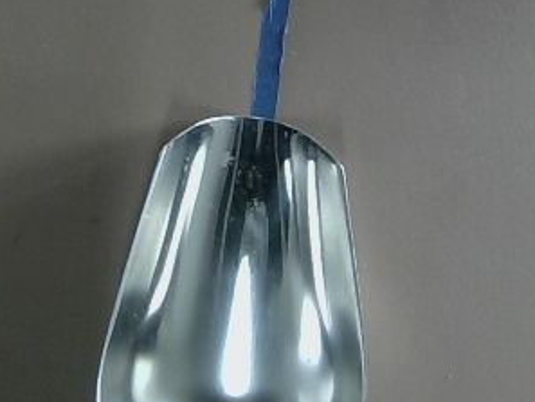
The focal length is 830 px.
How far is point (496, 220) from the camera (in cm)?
33.7
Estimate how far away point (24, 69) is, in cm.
33.3
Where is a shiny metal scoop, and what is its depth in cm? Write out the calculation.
Location: (235, 357)
Edge pixels: (108, 327), (361, 327)
Span in the image = 361 − 108 = 253 px
Physical span ≈ 9.5 cm
Distance = focal length × physical span / span in the image = 830 × 9.5 / 253 = 31.2 cm
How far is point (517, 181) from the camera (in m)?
0.336
